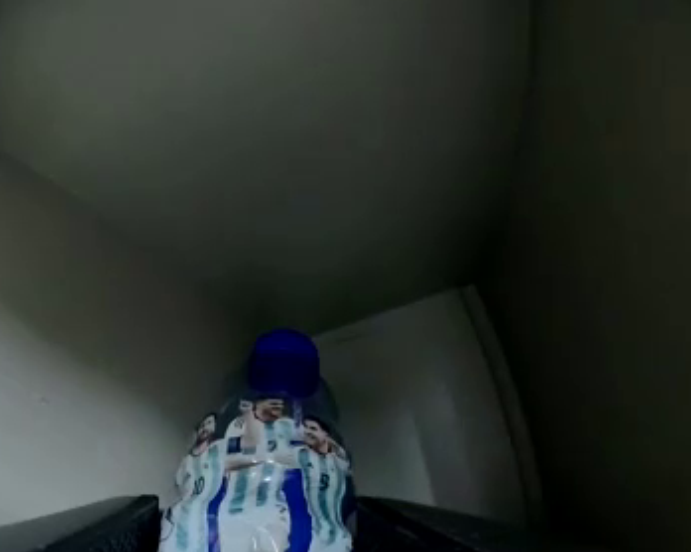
[request] Say the depth of the spot at pixel x=263, y=415. (Unit: centimetres)
[reply] 7.5 cm
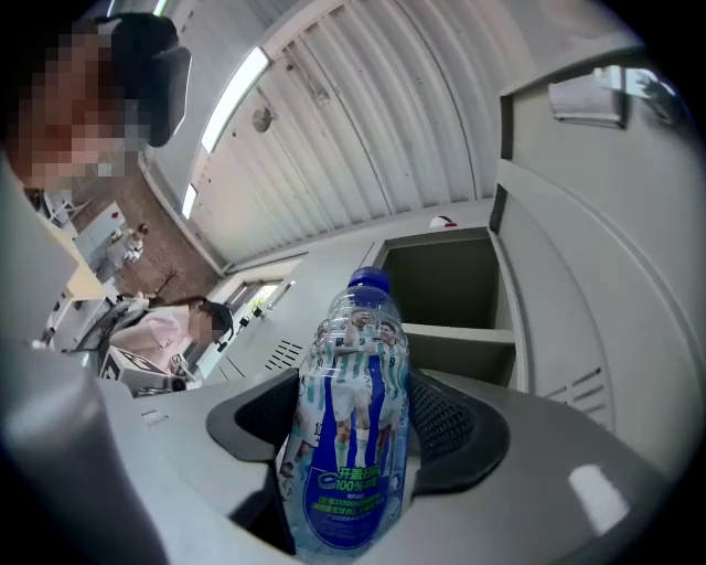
[request] Say the depth of the spot at pixel x=285, y=231. (Unit: centimetres)
[reply] 187.6 cm
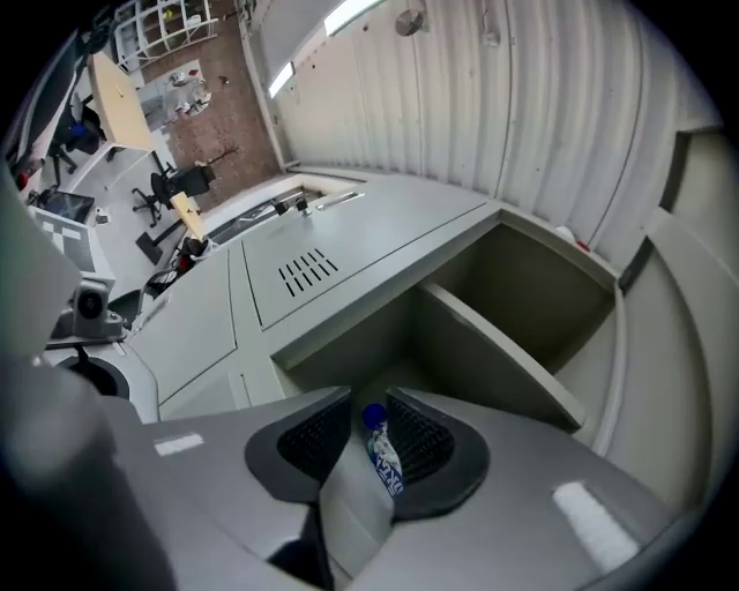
[request] Say the depth of the spot at pixel x=522, y=382. (Unit: centimetres)
[reply] 15.3 cm
